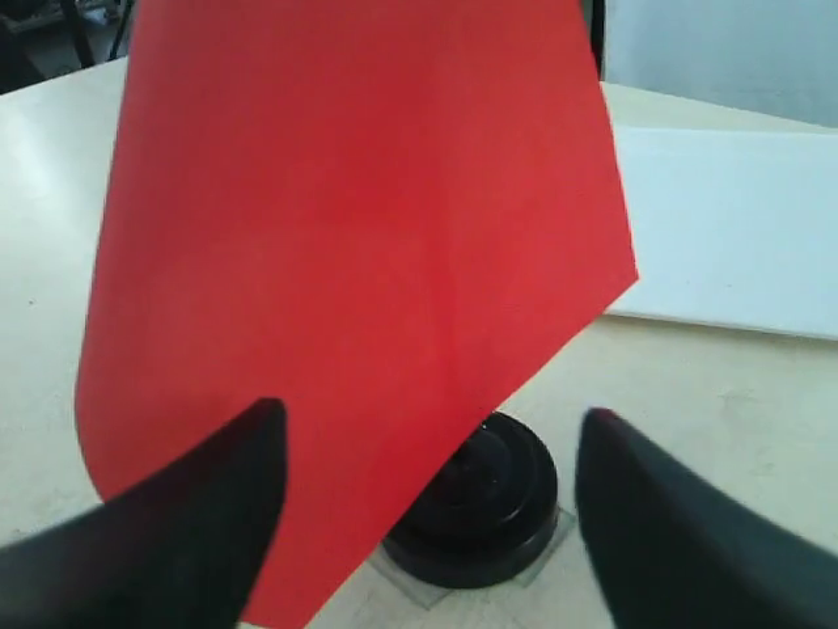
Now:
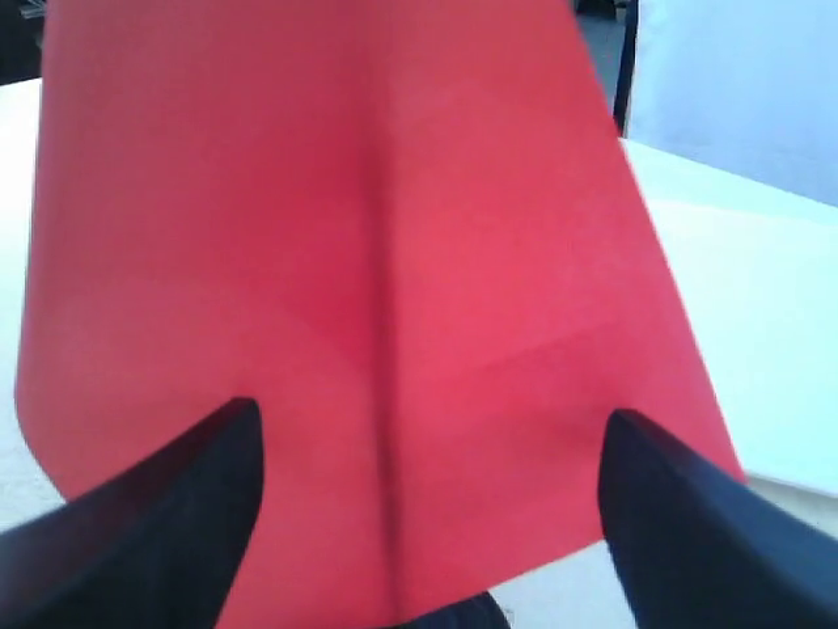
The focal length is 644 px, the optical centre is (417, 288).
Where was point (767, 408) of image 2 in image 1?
[739, 279]
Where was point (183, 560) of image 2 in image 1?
on the gripper
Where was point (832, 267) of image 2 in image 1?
[790, 167]
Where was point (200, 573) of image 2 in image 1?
on the gripper
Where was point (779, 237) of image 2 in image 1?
[743, 148]
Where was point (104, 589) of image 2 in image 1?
on the gripper
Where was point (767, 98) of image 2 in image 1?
[733, 43]
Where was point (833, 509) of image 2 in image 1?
[797, 345]
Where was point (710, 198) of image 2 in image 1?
[681, 123]
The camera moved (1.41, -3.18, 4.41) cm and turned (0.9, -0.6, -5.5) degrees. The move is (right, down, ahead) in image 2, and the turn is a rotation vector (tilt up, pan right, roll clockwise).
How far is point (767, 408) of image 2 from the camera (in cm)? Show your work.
Same point in image 1: (739, 279)
Lens distortion: small
With the camera's turn undone = (739, 279) rotated by (-0.9, 0.6, 5.5) degrees = (746, 320)
Shift in y = 320 - 408 = -88 px
Pixels from centre = 320 - 288 = 32 px
Depth = (focal length * move down - pixels from centre * move ahead) / shift = (644 * (-3.18) - 32 * 4.41) / (-88) = (-2047.92 - 141.12) / (-88) = -2189.04 / (-88) = 24.9 cm
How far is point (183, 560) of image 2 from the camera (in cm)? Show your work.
Same point in image 1: it moves with the camera, so can't triangulate
Depth ≈ 6.6 cm
